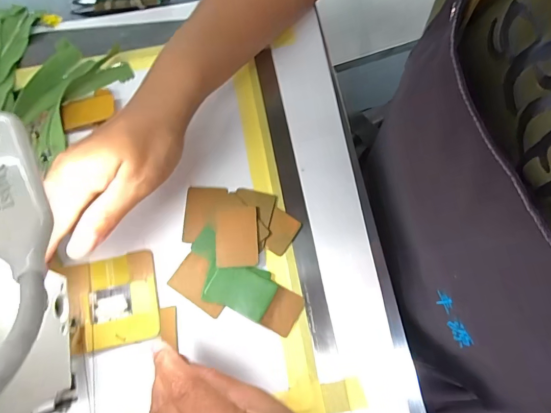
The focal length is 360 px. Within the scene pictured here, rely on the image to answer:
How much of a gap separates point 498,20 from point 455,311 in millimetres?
172

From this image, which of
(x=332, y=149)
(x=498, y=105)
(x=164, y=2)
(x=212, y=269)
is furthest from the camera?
(x=164, y=2)

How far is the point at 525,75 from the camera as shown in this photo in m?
0.193

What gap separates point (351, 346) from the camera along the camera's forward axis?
0.288 m

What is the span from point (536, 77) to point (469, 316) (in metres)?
0.140

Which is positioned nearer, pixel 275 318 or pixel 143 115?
pixel 143 115

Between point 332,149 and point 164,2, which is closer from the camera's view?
point 332,149

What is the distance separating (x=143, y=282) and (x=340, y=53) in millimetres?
617

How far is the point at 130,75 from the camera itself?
36.3 cm

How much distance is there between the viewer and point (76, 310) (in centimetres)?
28.7

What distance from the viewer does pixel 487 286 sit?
0.210m

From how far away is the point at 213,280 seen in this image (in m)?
0.290

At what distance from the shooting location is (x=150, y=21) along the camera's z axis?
38.1cm

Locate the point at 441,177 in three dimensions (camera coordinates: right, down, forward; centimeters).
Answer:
(10.5, -1.8, 23.0)

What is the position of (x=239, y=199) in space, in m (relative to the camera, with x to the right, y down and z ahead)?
(-0.032, -0.006, 0.313)

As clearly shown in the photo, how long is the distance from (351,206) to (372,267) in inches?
2.19

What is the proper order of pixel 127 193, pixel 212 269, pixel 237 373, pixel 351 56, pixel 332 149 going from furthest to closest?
pixel 351 56, pixel 332 149, pixel 212 269, pixel 237 373, pixel 127 193

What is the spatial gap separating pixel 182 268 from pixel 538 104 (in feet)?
0.858

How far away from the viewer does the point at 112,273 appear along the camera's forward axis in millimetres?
297

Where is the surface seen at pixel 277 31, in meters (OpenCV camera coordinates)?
(0.001, -0.161, 0.340)

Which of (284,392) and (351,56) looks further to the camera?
(351,56)

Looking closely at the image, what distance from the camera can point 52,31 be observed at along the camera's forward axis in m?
0.380

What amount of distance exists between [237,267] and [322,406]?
0.124 meters
